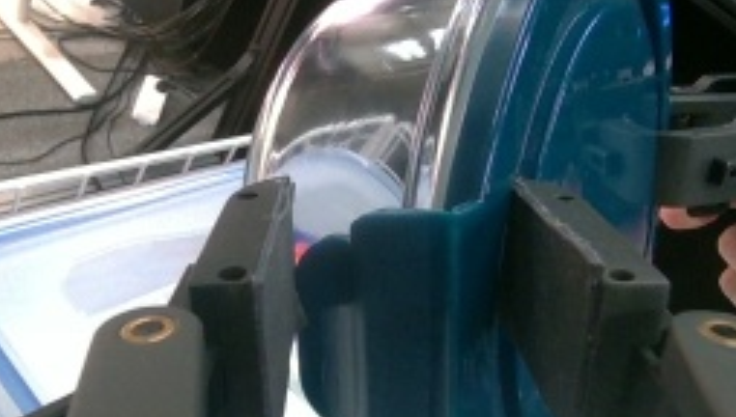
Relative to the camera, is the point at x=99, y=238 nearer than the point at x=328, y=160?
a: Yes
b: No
b
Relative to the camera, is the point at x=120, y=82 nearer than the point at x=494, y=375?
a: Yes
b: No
b
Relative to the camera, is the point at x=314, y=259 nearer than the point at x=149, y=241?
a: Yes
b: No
a
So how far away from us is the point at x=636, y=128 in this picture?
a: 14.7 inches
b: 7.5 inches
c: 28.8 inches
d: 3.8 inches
b
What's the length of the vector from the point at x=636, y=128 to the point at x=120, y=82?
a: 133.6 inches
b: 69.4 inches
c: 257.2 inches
b
